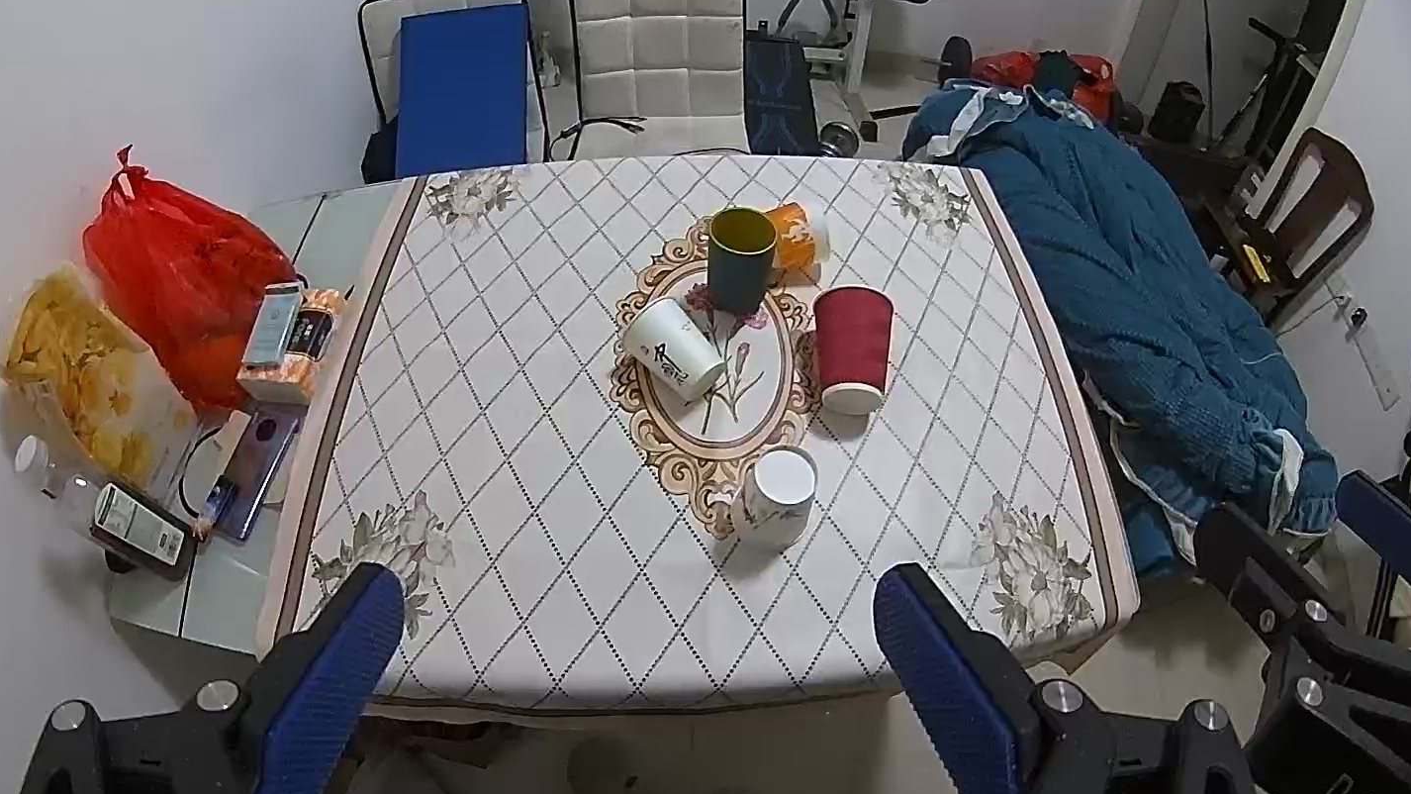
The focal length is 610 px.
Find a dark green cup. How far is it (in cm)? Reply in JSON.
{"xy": [743, 237], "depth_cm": 61.4}
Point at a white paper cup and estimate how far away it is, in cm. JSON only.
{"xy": [672, 348], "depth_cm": 57.4}
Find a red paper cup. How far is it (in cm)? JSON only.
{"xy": [854, 317], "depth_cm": 56.2}
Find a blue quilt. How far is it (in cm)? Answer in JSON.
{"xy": [1134, 308], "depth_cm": 103.4}
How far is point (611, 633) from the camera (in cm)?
48.9
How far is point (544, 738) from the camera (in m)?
1.023
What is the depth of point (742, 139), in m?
1.333
